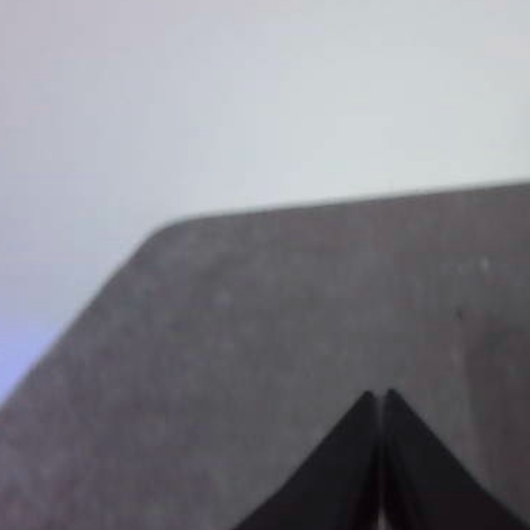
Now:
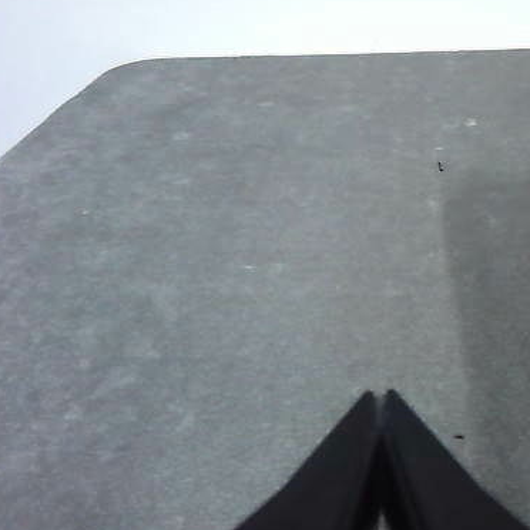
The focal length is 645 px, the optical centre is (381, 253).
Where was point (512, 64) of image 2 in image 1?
[518, 199]
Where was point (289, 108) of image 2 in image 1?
[318, 261]
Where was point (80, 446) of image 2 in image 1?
out of view
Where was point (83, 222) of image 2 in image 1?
[142, 396]
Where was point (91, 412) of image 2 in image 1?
out of view
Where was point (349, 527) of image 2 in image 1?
on the gripper
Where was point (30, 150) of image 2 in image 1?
[89, 322]
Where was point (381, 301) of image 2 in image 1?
hidden
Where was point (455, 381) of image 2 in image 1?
out of view
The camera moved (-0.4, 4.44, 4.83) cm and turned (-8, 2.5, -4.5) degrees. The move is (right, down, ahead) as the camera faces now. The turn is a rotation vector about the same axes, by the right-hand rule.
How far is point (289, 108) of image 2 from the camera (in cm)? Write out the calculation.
Same point in image 1: (318, 261)
Lens distortion: small
Corrected for the turn = (318, 261) rotated by (8, -2.5, 4.5) degrees = (292, 164)
Parallax in y = 164 − 108 = 56 px
Pixels from centre = 164 − 253 = -89 px
Depth = (focal length × move down − pixels from centre × move ahead) / parallax = (645 × 4.44 − (-89) × 4.83) / 56 = (2863.8 − (-429.87)) / 56 = 3293.67 / 56 = 58.8 cm
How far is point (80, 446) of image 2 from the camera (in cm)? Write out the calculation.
Same point in image 1: out of view, so can't triangulate
Depth ≈ 27.3 cm
